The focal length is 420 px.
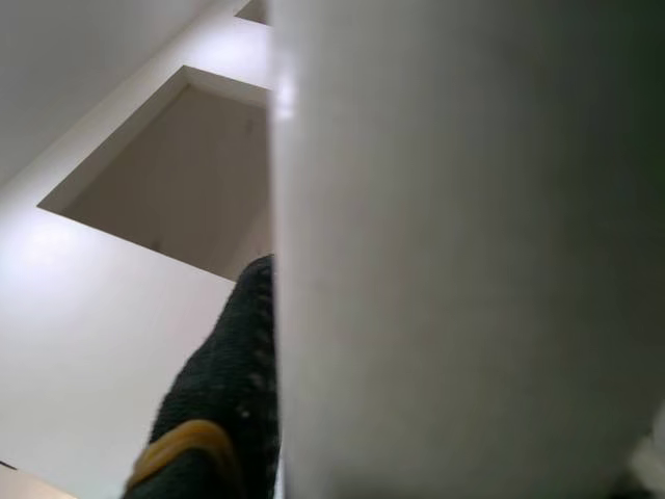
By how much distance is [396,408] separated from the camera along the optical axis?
6.2 cm

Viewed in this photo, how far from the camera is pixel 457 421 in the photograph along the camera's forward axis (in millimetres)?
64

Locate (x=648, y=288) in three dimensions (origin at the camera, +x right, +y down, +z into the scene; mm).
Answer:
(38, 5, 49)

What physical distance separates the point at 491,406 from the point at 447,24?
0.192 ft

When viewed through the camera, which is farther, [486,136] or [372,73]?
[372,73]

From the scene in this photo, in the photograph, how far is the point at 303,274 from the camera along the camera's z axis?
2.48 inches

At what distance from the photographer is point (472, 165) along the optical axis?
1.89 inches

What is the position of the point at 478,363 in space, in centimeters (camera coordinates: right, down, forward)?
(2.0, 1.7, 5.7)

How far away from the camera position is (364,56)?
2.69 inches

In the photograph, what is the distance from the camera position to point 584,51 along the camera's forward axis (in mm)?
59

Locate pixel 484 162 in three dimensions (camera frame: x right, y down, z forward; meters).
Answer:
(0.017, -0.009, 0.047)

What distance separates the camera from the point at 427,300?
0.054 meters

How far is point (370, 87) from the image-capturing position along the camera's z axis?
0.224ft

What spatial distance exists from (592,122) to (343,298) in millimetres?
45

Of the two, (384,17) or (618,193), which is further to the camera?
(384,17)

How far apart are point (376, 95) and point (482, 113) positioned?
0.084 feet

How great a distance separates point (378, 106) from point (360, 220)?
2.4 centimetres

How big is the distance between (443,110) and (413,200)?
11mm

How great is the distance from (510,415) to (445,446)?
1.1 cm

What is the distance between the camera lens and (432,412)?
62 mm
